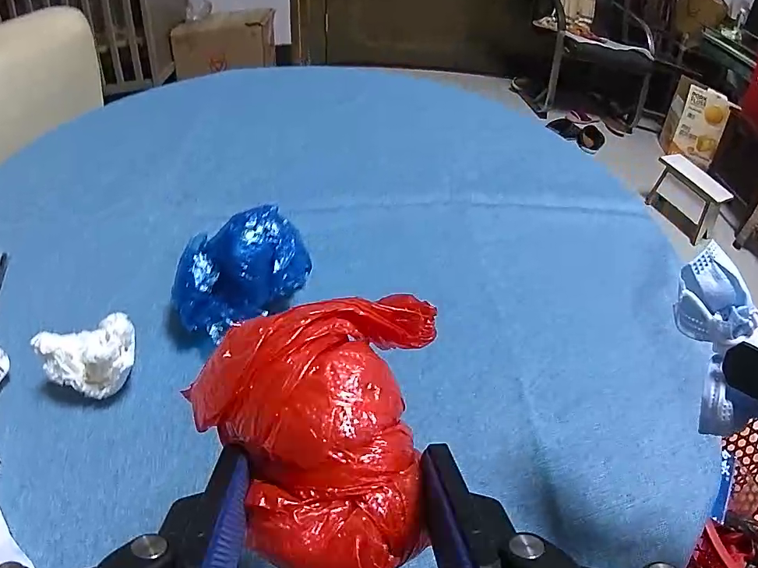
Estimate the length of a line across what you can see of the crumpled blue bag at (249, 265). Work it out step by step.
Actual size: about 10.0 cm
Edge pixels: (170, 306), (302, 239)
Apparent size = sqrt((302 - 170)^2 + (306 - 239)^2) = 148 px
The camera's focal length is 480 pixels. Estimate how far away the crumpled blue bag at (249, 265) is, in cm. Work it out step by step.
Distance from the camera = focal length * actual size / apparent size = 480 * 10.0 / 148 = 32.4 cm
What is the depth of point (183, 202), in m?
0.436
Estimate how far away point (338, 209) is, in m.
0.423
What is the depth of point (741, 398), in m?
0.136
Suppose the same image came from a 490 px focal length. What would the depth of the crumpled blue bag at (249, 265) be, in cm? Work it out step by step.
Distance from the camera = focal length * actual size / apparent size = 490 * 10.0 / 148 = 33.1 cm
